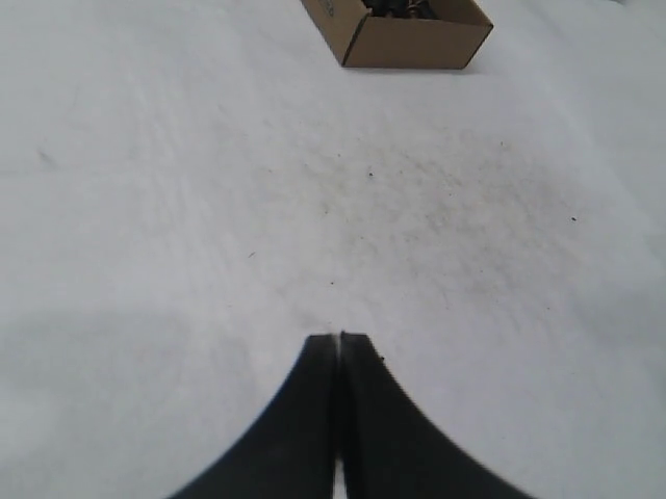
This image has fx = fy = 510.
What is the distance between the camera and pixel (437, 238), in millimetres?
It's 360 millimetres away.

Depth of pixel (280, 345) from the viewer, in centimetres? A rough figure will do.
It's 27 centimetres away.

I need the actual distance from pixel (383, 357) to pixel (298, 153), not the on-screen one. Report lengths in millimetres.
My estimate is 152 millimetres.

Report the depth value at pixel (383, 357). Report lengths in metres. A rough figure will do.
About 0.29 metres from the camera.

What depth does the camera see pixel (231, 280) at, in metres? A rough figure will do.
0.28 metres or so.

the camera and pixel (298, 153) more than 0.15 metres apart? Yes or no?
yes

